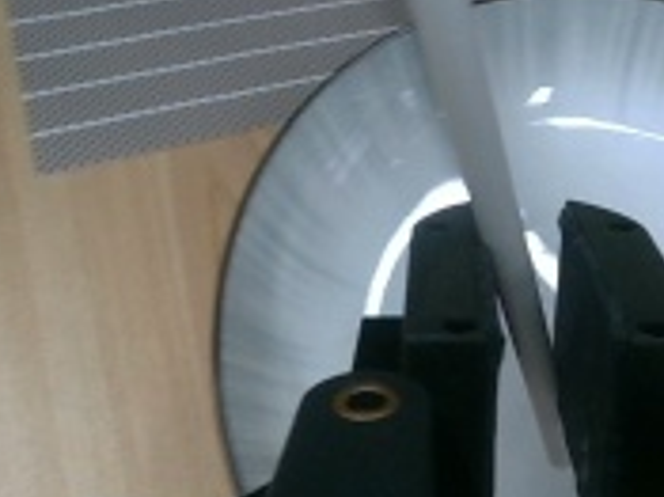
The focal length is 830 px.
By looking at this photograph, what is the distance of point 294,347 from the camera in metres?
0.17

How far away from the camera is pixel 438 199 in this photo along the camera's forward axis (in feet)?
0.64

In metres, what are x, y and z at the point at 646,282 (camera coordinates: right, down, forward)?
(0.032, 0.003, 0.080)

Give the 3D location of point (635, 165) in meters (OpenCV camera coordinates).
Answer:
(0.078, -0.022, 0.204)

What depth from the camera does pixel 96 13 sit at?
237 mm

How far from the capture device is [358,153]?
7.36 inches

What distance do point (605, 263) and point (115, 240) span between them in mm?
144

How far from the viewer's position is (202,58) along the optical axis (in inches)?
9.12

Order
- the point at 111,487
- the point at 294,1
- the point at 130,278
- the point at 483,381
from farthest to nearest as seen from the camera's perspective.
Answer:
the point at 294,1
the point at 130,278
the point at 111,487
the point at 483,381

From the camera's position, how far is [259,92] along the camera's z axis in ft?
0.74

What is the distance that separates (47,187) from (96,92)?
0.03 metres

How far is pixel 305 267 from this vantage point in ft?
0.58

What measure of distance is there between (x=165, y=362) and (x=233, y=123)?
6.7 cm

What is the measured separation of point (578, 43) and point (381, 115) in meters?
0.06

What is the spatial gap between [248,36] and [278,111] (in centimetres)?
2.8

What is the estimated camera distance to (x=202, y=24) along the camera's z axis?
0.24 m

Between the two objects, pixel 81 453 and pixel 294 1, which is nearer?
pixel 81 453

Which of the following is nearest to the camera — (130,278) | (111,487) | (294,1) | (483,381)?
(483,381)

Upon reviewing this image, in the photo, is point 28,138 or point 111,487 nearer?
point 111,487

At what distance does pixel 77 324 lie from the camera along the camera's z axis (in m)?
0.20

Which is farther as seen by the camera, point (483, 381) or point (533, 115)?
point (533, 115)

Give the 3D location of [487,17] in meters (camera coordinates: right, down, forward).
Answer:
(0.037, -0.055, 0.193)

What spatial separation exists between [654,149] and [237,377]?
0.12 meters
